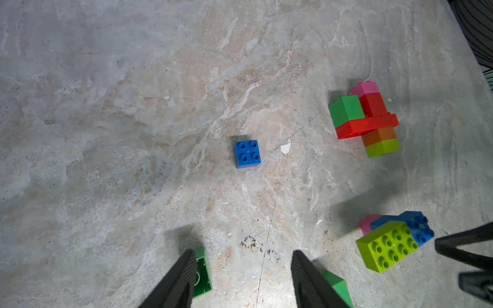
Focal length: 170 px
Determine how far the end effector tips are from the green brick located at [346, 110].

Approximately 26.7 cm

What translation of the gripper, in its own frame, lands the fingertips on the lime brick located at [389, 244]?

Right by 17.8 cm, then down by 9.5 cm, then forward by 8.0 cm

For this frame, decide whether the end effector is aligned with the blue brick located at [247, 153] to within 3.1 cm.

Yep

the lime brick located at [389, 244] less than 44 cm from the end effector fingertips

Yep

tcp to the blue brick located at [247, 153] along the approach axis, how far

Approximately 15.1 cm

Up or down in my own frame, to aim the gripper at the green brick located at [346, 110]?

Up

